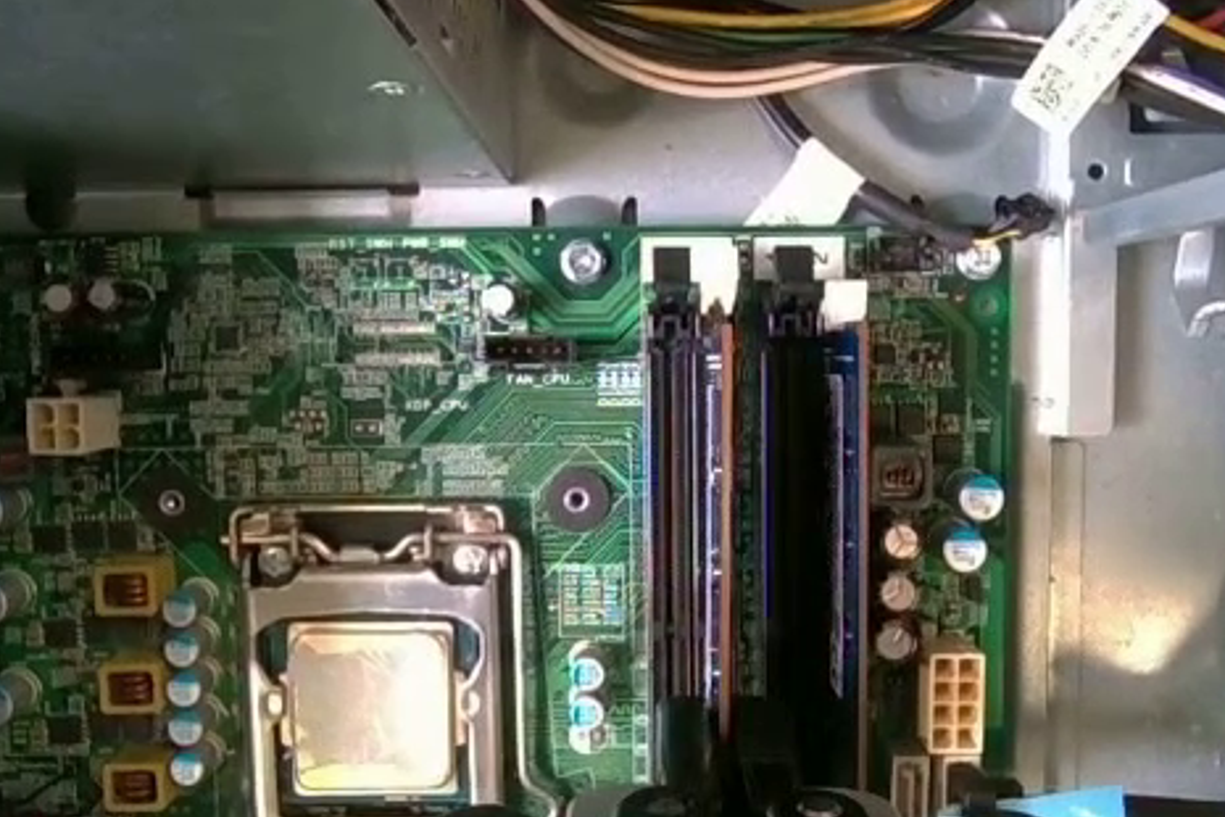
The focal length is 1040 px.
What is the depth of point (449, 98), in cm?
13.0
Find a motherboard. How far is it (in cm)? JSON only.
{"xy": [230, 552], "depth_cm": 19.0}
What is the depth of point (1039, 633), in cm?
20.8
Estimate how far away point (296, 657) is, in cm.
18.9
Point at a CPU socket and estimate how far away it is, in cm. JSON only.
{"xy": [378, 604], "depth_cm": 19.0}
